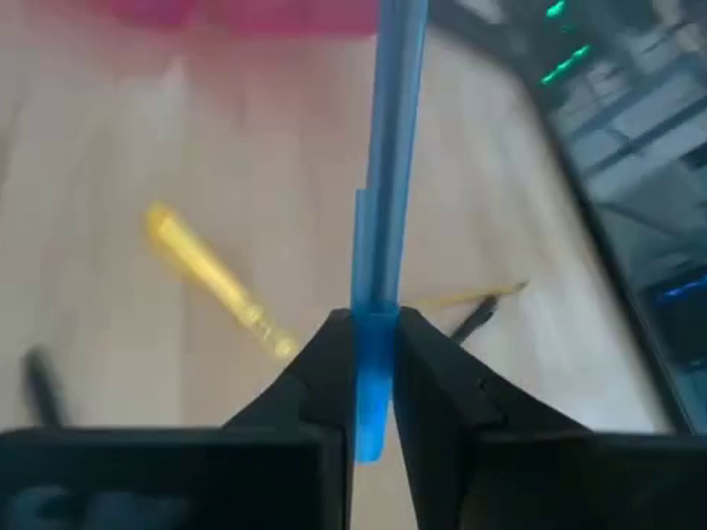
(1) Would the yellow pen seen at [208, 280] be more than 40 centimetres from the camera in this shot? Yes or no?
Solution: no
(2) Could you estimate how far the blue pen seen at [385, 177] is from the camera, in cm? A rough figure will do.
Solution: 8
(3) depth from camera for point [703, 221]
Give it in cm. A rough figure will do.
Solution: 298
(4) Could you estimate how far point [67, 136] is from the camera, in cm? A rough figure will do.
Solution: 26
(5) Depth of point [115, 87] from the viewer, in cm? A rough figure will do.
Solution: 30
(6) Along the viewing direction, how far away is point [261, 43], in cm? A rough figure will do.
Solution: 41
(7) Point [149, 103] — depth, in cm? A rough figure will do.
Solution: 31
